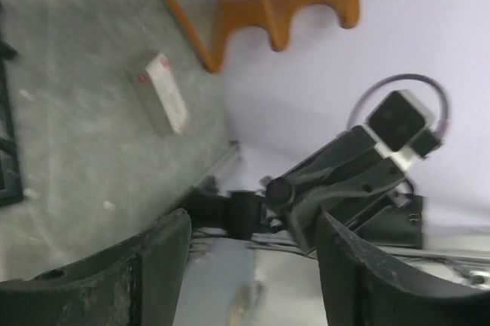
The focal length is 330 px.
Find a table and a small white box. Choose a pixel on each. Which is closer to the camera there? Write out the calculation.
Table: at (82, 150), depth ≈ 37.0 cm
Small white box: at (161, 94), depth ≈ 46.5 cm
Comparison: 37.0 < 46.5
Closer: table
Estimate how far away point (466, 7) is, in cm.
62.0
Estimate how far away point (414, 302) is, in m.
0.048
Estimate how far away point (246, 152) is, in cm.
87.8
